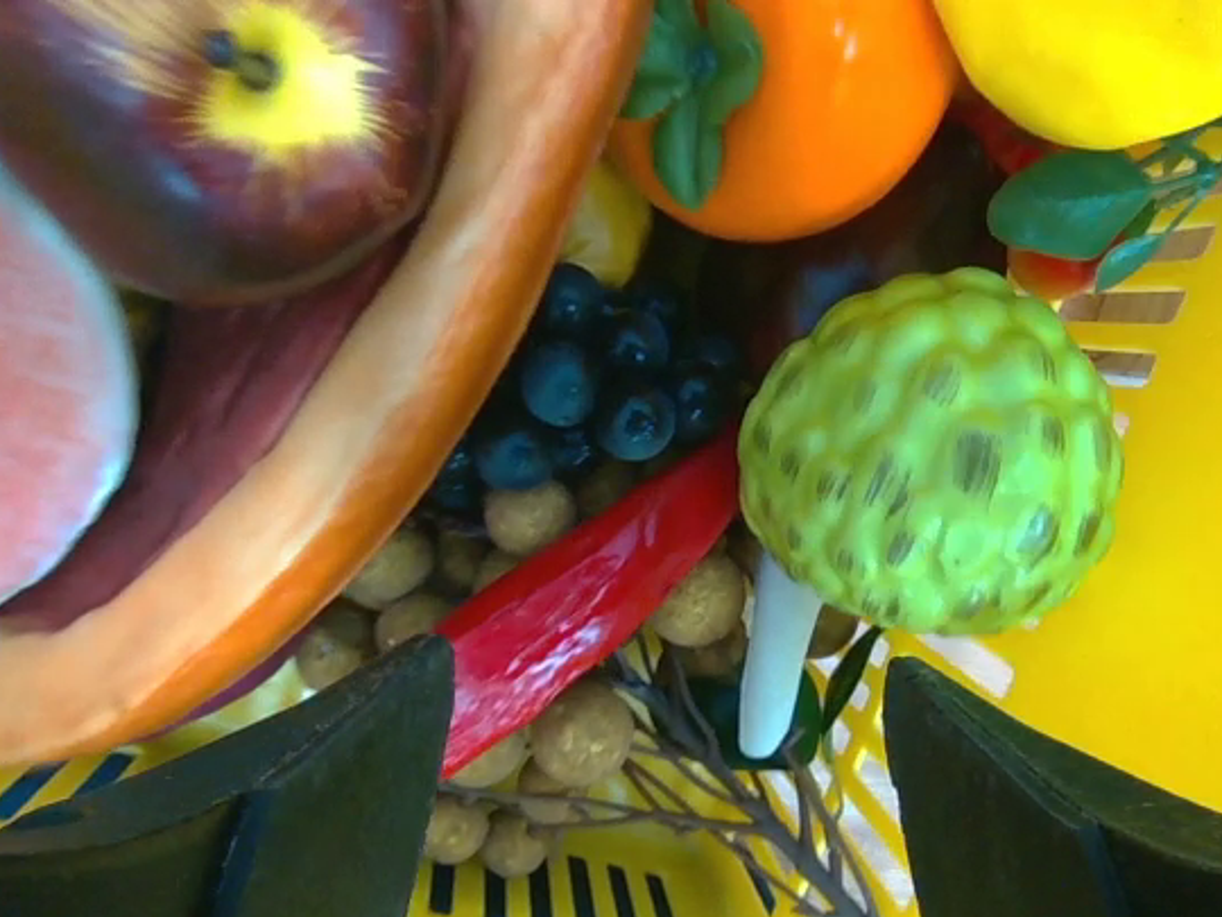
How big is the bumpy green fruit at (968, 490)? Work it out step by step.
True span ~ 7.1 cm
Edges: (813, 334), (1070, 592)
Span in pixels = sqrt((1070 - 813)**2 + (592 - 334)**2) = 364 px
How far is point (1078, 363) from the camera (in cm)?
16.4
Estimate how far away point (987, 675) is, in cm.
21.2
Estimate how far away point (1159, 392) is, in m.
0.190
